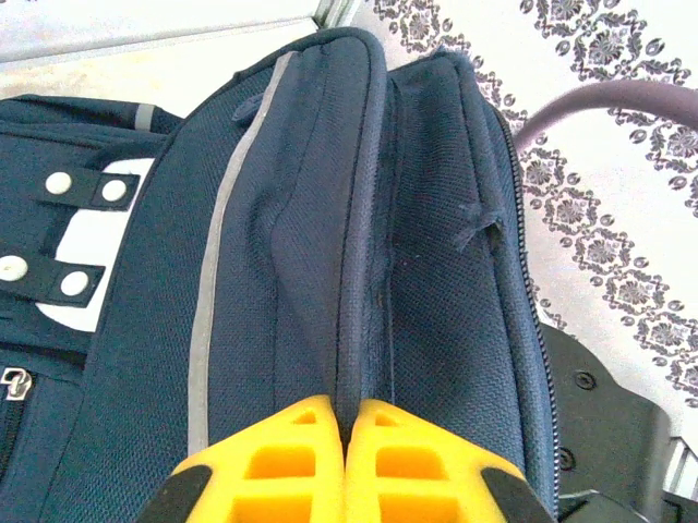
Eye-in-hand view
1. Taking depth into account, what's the distance between point (404, 360) and point (194, 52) in inches? Reply in plain English.
The straight-line distance between point (404, 360) and point (194, 52) is 18.7 inches.
2. How far off is point (390, 229) from whoever took this picture in inches? Reply in plain English.
The distance from the camera to point (390, 229) is 4.8 inches.
3. Who's closer to the camera, point (587, 445) or point (101, 136)? Reply in plain English.
Comparing how far point (587, 445) and point (101, 136) are from the camera, the nearer is point (587, 445).
